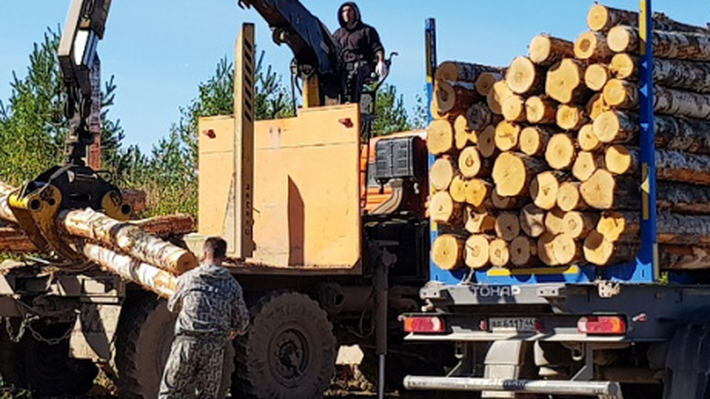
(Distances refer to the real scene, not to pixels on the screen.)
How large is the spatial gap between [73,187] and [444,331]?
12.3 ft

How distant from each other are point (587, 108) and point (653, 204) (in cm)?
98

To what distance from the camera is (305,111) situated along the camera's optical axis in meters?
15.4

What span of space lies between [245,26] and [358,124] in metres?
1.74

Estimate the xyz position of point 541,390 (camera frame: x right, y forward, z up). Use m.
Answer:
(1.52, 12.88, -1.56)

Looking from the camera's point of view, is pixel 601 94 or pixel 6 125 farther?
pixel 6 125

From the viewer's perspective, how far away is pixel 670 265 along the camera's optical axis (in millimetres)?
12797

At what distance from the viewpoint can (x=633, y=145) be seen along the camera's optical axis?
12614 millimetres

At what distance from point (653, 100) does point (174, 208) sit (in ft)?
55.7

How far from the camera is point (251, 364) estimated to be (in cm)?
1409

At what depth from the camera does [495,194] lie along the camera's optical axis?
1334cm

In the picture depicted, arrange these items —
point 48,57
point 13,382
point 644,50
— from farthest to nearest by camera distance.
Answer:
point 48,57 → point 13,382 → point 644,50

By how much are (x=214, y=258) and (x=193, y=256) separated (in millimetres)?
1589

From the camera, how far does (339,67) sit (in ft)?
58.5

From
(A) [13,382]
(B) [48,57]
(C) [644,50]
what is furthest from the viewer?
(B) [48,57]

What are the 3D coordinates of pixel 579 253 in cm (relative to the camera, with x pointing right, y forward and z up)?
(183, 1276, -44)

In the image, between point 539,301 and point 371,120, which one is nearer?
point 539,301

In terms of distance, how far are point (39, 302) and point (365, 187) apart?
12.5 ft

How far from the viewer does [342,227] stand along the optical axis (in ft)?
49.6

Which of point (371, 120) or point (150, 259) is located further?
point (371, 120)

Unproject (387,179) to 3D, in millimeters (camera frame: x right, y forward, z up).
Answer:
(328, 15849, 206)

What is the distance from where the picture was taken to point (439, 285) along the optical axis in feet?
45.3

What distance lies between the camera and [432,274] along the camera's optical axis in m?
14.3
